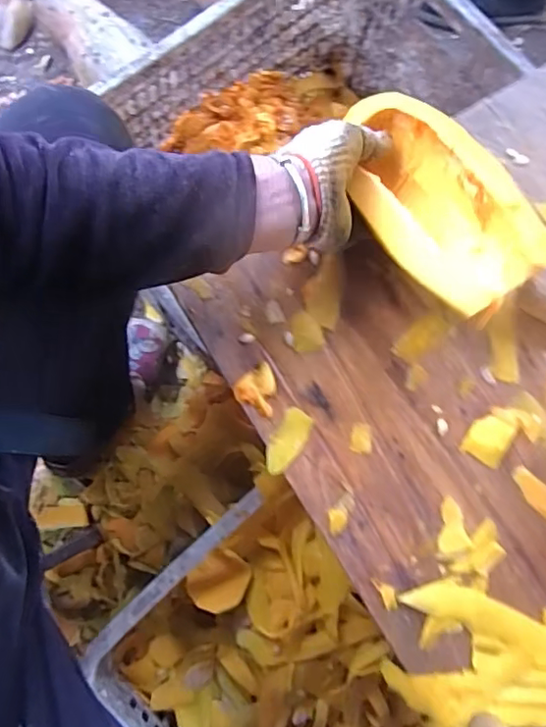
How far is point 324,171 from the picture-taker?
39.7 centimetres

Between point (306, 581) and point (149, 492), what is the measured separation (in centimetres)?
28.2

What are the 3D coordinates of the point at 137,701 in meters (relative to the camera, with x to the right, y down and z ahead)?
(-0.127, 0.313, 0.550)

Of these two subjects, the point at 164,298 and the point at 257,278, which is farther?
the point at 164,298

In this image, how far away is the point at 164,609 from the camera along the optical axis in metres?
0.59

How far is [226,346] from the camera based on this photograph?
0.48 m

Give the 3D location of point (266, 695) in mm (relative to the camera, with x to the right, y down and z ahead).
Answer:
(-7, 321, 576)

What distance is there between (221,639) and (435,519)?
0.26m

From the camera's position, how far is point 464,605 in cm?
45.0

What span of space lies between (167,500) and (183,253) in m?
0.44

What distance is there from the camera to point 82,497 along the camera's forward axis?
0.76 metres

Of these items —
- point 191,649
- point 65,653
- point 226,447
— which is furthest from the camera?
point 226,447

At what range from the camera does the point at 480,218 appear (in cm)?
45.2

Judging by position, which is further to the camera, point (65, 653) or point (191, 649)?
point (191, 649)

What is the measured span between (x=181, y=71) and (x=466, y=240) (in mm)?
444

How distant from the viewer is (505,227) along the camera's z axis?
0.43 m

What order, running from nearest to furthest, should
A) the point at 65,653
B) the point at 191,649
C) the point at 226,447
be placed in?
the point at 65,653 → the point at 191,649 → the point at 226,447

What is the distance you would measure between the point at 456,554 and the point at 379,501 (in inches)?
2.77

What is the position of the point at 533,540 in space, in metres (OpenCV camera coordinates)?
(0.206, 0.138, 0.461)

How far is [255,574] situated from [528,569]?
25.3 cm

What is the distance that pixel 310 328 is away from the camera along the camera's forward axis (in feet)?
1.58

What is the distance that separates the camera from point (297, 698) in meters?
0.59

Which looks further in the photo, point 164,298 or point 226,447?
point 226,447
